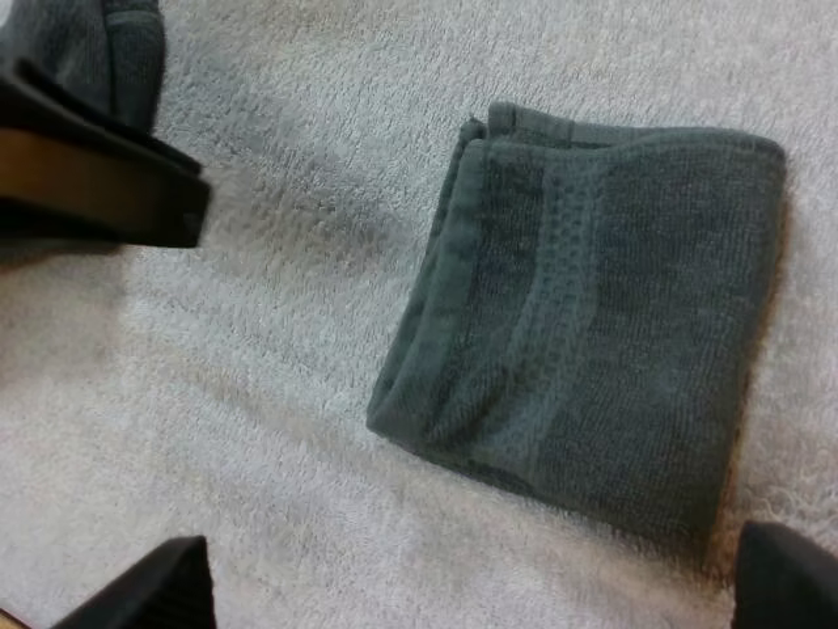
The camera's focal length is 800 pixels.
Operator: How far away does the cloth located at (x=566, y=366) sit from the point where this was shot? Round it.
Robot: 32 centimeters
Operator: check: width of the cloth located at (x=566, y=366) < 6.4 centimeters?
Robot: no
